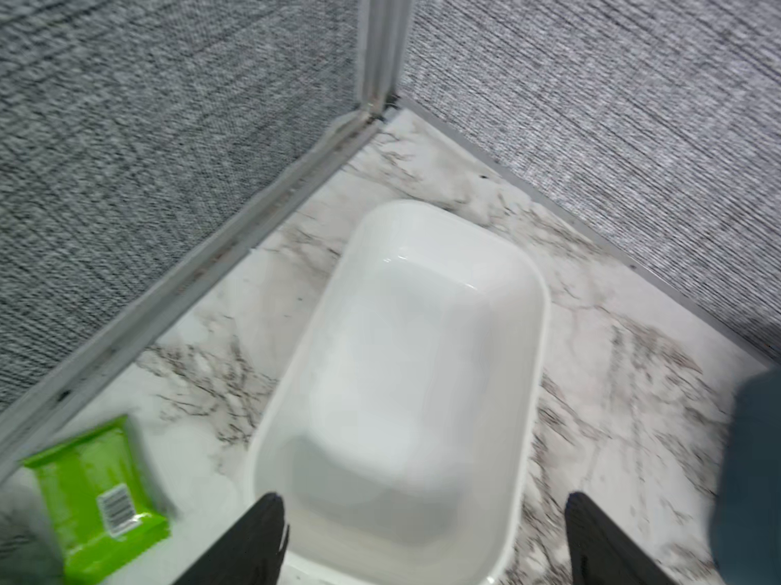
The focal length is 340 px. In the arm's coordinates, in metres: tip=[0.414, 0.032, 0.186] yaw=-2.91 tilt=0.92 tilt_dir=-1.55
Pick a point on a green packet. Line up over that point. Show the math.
Green packet: at (107, 522)
Where the gripper would land: (355, 492)
Gap right in the image ≈ -0.144 m
Gap up in the image ≈ -0.012 m
Image right, in the arm's axes = (cos(yaw), sin(yaw)) = (cos(-2.91), sin(-2.91)) = (-0.973, -0.230)
Image up, in the arm's axes = (-sin(yaw), cos(yaw)) = (0.230, -0.973)
Move = gap right × image right + gap up × image up = -0.144 × (-0.973, -0.230) + (-0.012) × (0.230, -0.973) = (0.137, 0.045) m
Target = tip + move = (0.414, 0.032) + (0.137, 0.045) = (0.551, 0.077) m
Distance to move = √(0.137² + 0.045²) = 0.144 m
Lined up already (within 0.02 m)? 0.144 ≥ 0.02, so no
